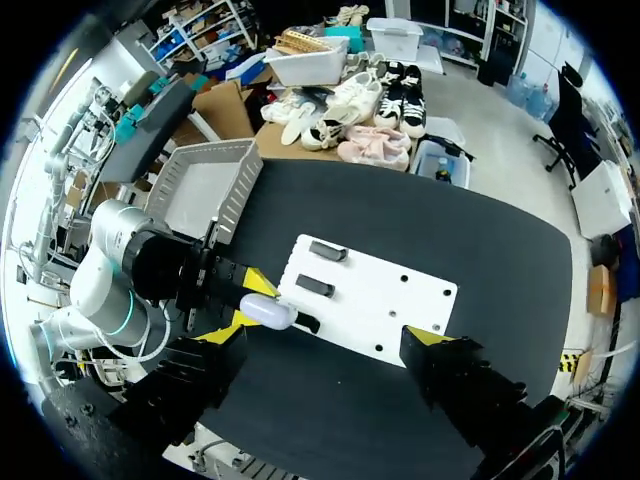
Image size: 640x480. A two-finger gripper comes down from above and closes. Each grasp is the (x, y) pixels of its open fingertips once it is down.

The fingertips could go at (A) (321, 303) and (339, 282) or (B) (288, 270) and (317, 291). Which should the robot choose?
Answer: A

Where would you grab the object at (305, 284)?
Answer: [[313, 298], [322, 275]]

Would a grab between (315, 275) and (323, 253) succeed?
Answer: No

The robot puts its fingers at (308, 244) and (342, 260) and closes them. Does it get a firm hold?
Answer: No

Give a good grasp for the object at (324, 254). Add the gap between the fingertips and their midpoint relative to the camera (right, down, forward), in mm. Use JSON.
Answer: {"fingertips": [[326, 265], [334, 243]], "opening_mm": 41, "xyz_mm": [10, 5, 360]}

